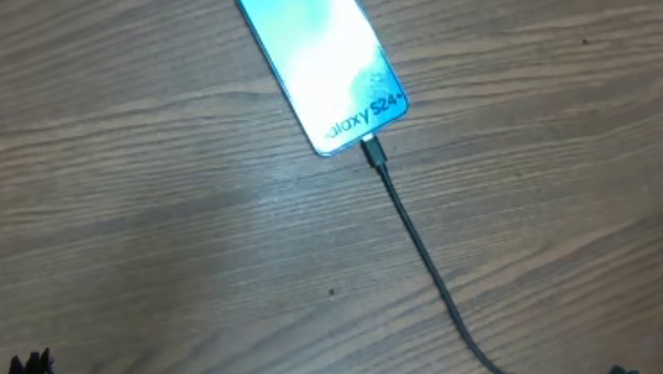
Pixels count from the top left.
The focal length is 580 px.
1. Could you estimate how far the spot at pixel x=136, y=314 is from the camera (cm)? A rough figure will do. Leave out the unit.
39
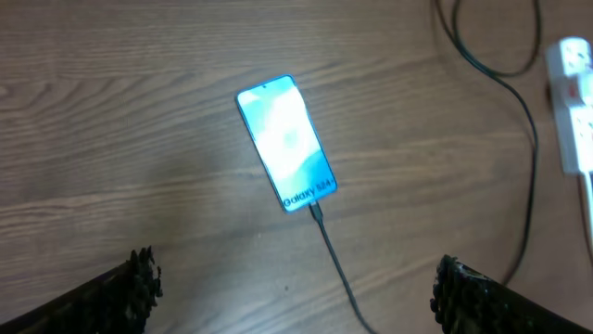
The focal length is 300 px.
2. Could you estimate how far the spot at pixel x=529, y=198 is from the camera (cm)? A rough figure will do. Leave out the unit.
47
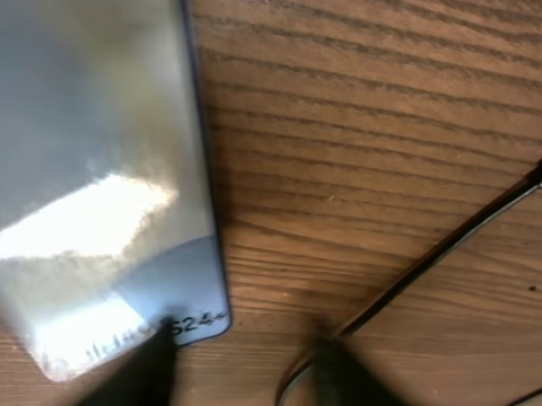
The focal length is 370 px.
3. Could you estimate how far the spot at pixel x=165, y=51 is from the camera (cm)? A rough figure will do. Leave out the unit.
9
